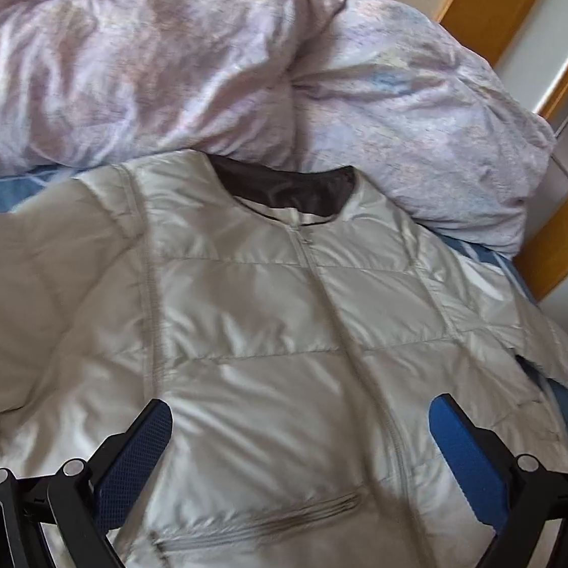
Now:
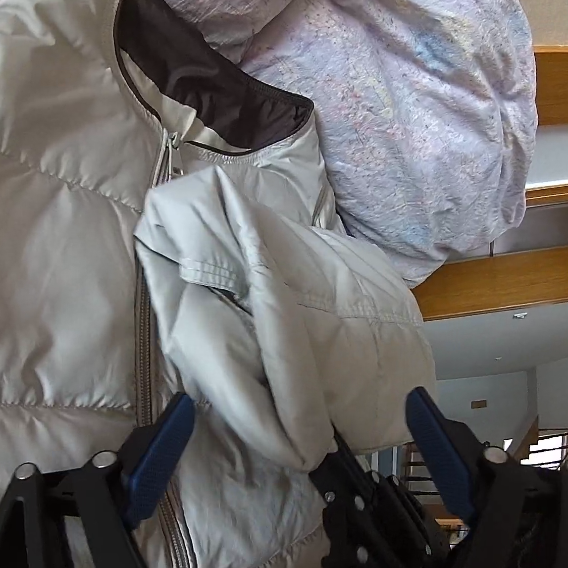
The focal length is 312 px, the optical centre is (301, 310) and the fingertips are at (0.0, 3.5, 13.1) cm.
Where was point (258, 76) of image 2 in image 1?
[312, 170]
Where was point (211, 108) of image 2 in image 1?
[300, 202]
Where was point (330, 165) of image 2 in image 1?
[391, 195]
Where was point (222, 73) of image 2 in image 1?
[294, 181]
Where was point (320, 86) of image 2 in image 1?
[349, 153]
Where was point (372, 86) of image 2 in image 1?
[375, 132]
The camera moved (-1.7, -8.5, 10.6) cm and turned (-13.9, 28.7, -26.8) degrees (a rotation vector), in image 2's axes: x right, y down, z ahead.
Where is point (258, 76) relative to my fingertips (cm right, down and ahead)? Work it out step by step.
Match in image 1: (312, 170)
Lens distortion: too large to triangulate
Estimated depth ≈ 21.0 cm
Right of the camera ≈ -3.7 cm
Down from the camera ≈ -20.0 cm
From the fingertips = (right, down, depth) - fingertips = (-3.7, -20.0, 21.0) - (0.0, 3.5, 13.1) = (-3.7, -23.5, 7.9) cm
Would closing now pinch that exact spot? no
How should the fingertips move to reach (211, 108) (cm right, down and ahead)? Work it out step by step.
Match in image 1: (300, 202)
Lens distortion: too large to triangulate
Estimated depth ≈ 17.3 cm
Right of the camera ≈ -6.1 cm
Down from the camera ≈ -13.7 cm
From the fingertips = (right, down, depth) - fingertips = (-6.1, -13.7, 17.3) - (0.0, 3.5, 13.1) = (-6.1, -17.2, 4.2) cm
Would closing now pinch that exact spot? no
